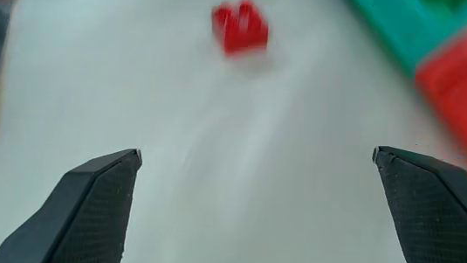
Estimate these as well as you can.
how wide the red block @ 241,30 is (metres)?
about 0.039 metres
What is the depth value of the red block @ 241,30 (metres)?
about 0.237 metres
